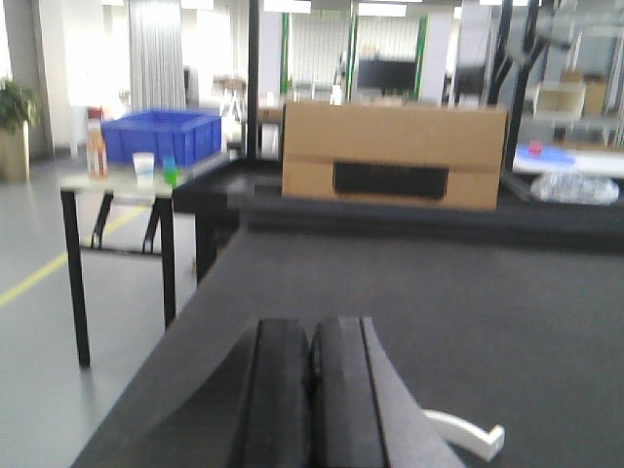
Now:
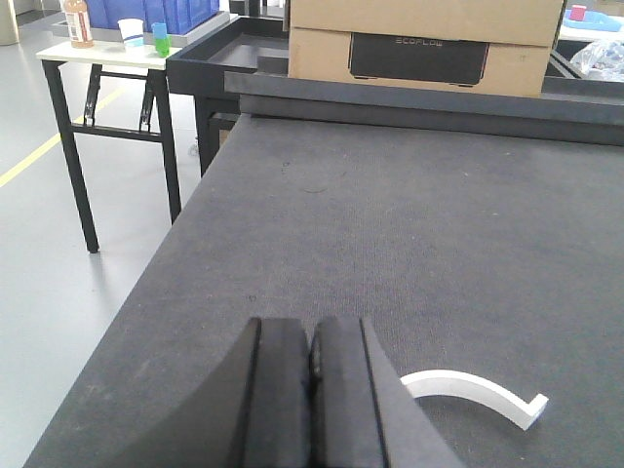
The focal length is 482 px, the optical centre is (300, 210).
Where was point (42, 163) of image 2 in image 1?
[40, 285]
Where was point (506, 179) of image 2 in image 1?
[472, 275]
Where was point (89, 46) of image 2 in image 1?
[104, 178]
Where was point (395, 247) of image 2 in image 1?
[376, 326]
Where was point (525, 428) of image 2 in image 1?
[488, 460]
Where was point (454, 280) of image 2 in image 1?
[428, 350]
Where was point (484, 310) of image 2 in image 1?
[453, 373]
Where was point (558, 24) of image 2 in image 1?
[502, 151]
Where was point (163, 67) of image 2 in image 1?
[169, 195]
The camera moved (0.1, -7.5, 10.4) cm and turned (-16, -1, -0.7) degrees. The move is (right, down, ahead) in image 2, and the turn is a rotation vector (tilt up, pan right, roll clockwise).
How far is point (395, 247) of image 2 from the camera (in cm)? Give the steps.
Same point in image 1: (376, 326)
Lens distortion: small
Corrected for the turn = (376, 326) rotated by (16, 1, 0.7) degrees = (382, 190)
Shift in y = 190 − 247 = -57 px
Pixels from centre = 190 − 210 = -20 px
Depth = (focal length × move down − pixels from centre × move ahead) ÷ shift = (482 × (-7.5) − (-20) × 10.4) ÷ (-57) = (-3615 − (-208)) ÷ (-57) = -3407 ÷ (-57) = 59.8 cm
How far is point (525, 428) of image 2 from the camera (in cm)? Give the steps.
Same point in image 1: (488, 460)
Lens distortion: small
Corrected for the turn = (488, 460) rotated by (16, 1, 0.7) degrees = (477, 310)
Shift in y = 310 − 428 = -118 px
Pixels from centre = 310 − 210 = 100 px
Depth = (focal length × move down − pixels from centre × move ahead) ÷ shift = (482 × (-7.5) − 100 × 10.4) ÷ (-118) = (-3615 − 1040) ÷ (-118) = -4655 ÷ (-118) = 39.4 cm
